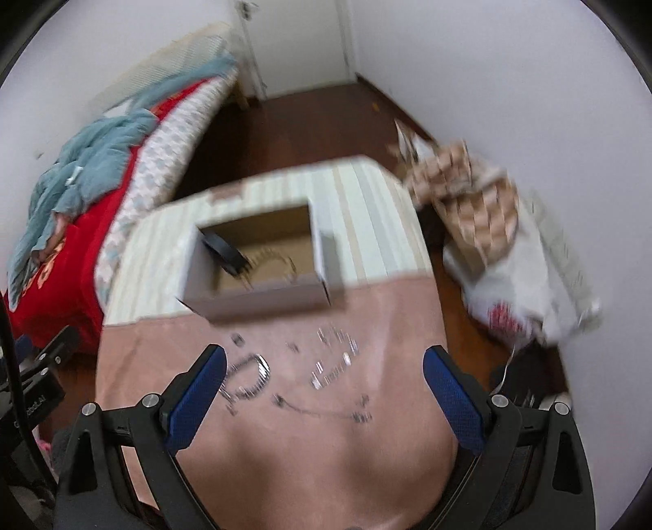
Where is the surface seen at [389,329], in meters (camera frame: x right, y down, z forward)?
(0.079, 0.063, 0.294)

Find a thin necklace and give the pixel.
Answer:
[360,416]

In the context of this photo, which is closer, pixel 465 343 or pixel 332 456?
pixel 332 456

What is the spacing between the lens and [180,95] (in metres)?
1.007

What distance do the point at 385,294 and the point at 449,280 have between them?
0.577 m

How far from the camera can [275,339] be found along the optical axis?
30.7 centimetres

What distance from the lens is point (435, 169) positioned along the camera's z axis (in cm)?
61.9

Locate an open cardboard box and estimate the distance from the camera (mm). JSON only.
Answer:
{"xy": [261, 304], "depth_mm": 301}

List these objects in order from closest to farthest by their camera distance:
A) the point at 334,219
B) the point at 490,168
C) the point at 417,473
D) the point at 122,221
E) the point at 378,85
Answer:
the point at 417,473 → the point at 334,219 → the point at 122,221 → the point at 490,168 → the point at 378,85

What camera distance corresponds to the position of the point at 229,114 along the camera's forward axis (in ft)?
5.901

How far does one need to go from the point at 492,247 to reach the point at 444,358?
0.621 meters

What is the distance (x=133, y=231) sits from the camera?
1.544 feet

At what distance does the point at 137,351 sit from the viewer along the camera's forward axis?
1.052 feet

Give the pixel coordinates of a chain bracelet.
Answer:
[245, 379]

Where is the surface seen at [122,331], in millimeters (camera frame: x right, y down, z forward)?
(-370, 100, 343)

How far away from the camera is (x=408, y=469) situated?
208mm

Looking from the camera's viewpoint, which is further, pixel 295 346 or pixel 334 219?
pixel 334 219

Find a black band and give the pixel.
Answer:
(226, 251)

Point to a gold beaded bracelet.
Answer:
(275, 257)

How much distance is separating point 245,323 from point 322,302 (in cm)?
10.8

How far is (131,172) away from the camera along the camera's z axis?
0.568 meters

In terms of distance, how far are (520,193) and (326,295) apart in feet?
2.530
